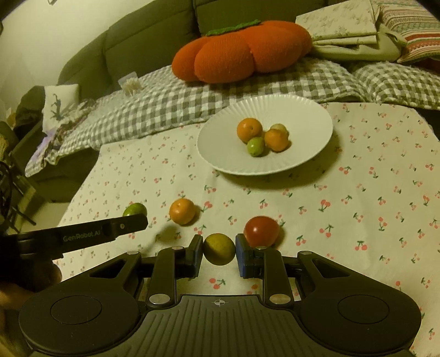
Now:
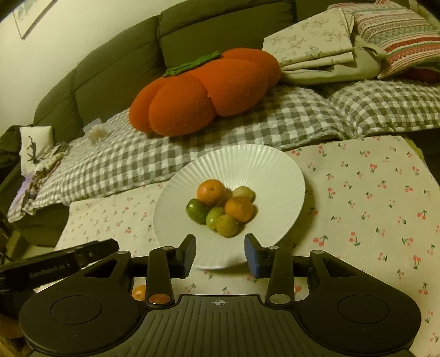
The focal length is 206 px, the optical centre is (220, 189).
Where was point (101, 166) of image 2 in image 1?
[139, 109]
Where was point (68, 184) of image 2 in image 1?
[99, 128]
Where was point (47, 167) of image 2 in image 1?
[73, 121]
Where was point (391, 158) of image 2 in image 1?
[404, 122]
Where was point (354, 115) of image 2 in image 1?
[374, 86]
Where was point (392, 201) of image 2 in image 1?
[404, 152]
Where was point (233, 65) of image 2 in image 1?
[273, 30]
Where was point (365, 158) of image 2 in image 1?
[382, 118]
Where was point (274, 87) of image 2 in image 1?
[304, 57]
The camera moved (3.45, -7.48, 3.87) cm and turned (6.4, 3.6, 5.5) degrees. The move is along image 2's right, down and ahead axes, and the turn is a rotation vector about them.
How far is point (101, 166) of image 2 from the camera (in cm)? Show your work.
Match in image 1: (139, 109)
Lens distortion: too large to triangulate
Depth by eye ≈ 44.9 cm
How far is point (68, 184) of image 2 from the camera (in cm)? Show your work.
Match in image 1: (99, 128)
Lens distortion: too large to triangulate
Depth by eye ≈ 48.8 cm
